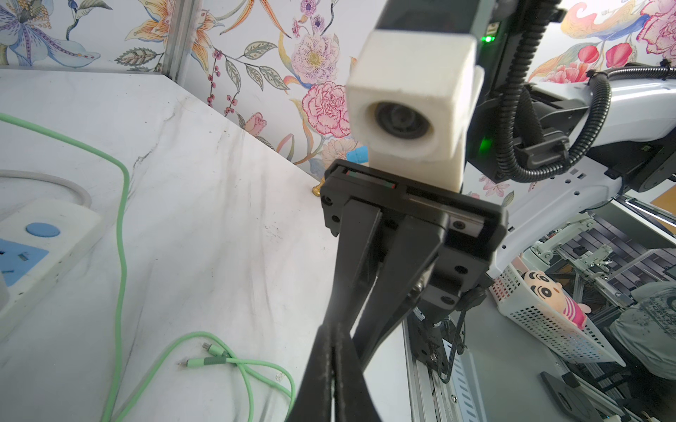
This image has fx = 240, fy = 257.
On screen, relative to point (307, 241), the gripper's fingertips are lower.
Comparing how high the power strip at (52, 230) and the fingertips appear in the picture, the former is higher.
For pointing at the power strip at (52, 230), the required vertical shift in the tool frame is down.
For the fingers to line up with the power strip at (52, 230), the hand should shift 24.5 centimeters to the left.
